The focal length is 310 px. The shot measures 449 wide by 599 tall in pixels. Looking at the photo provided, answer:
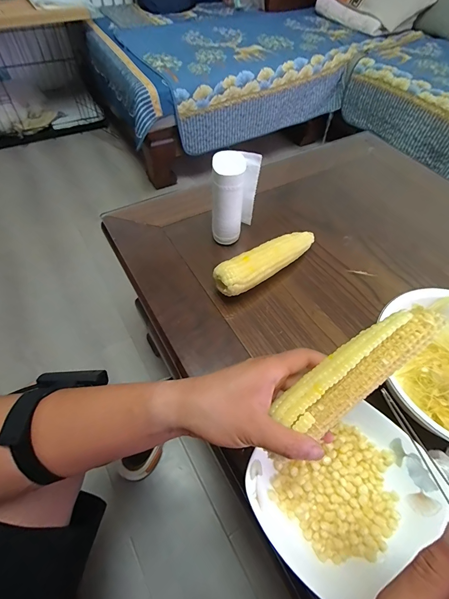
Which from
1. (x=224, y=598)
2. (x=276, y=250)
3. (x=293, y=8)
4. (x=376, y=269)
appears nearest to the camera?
(x=276, y=250)

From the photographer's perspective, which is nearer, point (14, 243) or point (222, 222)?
point (222, 222)

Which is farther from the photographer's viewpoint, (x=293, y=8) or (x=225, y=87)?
(x=293, y=8)

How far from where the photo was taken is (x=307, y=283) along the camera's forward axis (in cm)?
53.7

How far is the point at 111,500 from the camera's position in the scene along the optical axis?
2.462 feet

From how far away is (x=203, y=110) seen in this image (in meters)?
1.20

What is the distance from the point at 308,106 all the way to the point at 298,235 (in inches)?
48.13

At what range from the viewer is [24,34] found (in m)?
1.29

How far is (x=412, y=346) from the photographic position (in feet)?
0.84

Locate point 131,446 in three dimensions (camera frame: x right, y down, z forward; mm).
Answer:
(-86, 135, 283)

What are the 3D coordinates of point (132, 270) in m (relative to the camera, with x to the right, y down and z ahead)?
(-0.160, -0.051, 0.539)

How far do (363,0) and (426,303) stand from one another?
1789mm

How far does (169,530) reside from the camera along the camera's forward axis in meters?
0.74

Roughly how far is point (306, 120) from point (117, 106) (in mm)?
893

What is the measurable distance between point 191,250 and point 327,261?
0.28 metres

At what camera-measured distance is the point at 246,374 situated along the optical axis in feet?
0.88

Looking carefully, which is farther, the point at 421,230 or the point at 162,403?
the point at 421,230

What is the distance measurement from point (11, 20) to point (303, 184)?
1.34 meters

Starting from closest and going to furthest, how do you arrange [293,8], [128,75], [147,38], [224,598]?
[224,598] → [128,75] → [147,38] → [293,8]

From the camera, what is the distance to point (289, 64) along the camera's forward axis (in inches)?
48.90

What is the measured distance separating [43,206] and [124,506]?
1.20 meters

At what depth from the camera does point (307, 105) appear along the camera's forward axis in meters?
1.42

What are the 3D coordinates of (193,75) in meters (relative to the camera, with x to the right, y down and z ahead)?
(-0.115, -0.831, 1.144)
